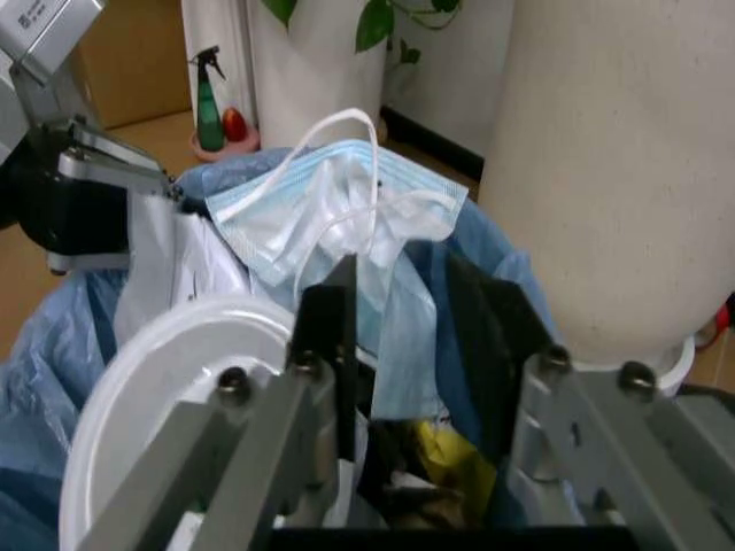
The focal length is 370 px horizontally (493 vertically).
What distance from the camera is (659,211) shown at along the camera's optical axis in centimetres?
43.4

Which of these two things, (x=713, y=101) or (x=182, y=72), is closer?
(x=713, y=101)

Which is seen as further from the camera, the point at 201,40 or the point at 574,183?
the point at 201,40

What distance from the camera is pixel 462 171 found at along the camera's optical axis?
3.969 feet

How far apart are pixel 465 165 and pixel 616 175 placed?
0.78 m

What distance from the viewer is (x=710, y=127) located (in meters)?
0.39

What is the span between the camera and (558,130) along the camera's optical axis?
475 mm

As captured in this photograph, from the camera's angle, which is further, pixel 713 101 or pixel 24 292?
pixel 24 292

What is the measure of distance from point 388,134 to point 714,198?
3.438 feet

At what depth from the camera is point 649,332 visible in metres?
0.51

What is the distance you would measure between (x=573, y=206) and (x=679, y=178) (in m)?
0.11

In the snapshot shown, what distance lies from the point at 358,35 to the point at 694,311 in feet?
2.08

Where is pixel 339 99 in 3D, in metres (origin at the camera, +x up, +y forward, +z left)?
(0.331, 0.922, 0.065)

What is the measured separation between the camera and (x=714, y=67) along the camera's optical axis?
366mm

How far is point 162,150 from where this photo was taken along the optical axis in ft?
3.89

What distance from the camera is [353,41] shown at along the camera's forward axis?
2.839 feet

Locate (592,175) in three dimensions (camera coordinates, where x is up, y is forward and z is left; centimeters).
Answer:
(9.5, 45.7, -27.8)
